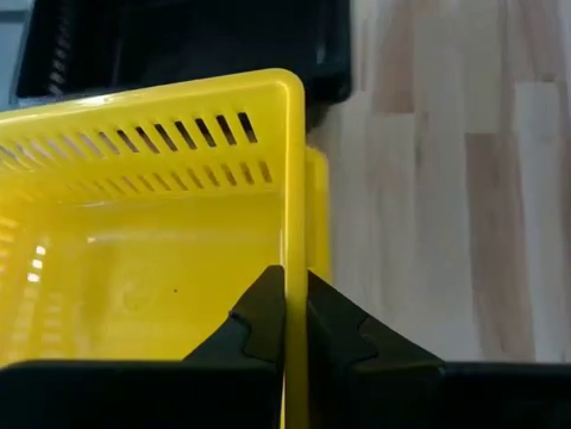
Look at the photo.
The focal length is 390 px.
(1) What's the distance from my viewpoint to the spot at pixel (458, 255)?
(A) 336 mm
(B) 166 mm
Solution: A
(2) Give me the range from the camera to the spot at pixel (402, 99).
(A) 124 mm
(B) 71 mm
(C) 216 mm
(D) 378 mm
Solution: D
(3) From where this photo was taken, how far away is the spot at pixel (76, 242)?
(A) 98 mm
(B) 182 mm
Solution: B
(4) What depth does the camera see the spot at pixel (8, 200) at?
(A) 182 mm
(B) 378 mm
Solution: A
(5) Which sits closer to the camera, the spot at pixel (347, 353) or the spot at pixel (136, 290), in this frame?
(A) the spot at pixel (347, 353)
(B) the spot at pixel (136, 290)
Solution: A
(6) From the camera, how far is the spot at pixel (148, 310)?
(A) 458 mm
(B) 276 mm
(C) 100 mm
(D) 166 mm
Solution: D
